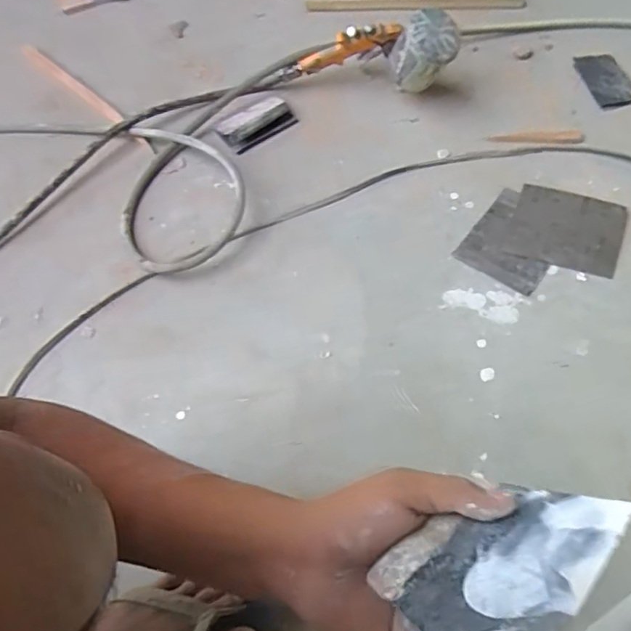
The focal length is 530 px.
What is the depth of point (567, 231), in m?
0.696
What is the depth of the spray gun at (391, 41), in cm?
79.6
